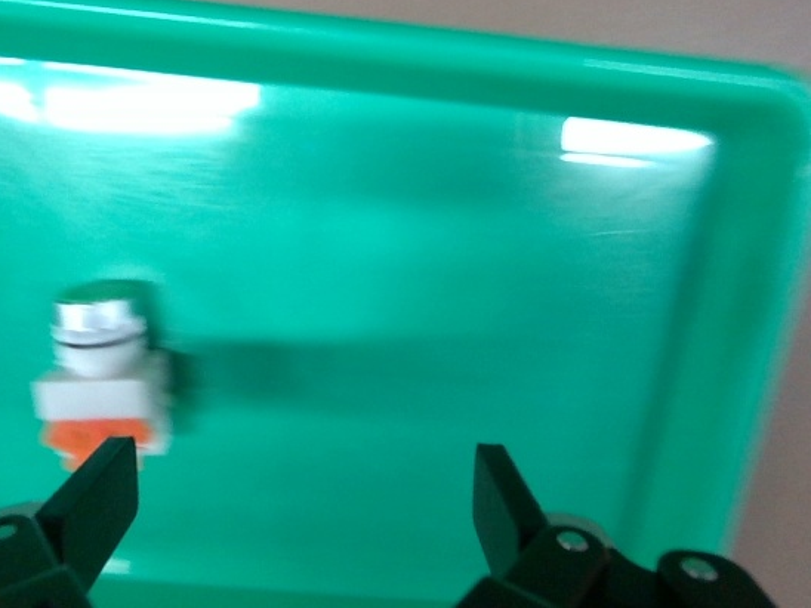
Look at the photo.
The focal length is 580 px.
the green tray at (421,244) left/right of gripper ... right
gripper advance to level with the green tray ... 58mm
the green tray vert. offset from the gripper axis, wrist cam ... up 63mm
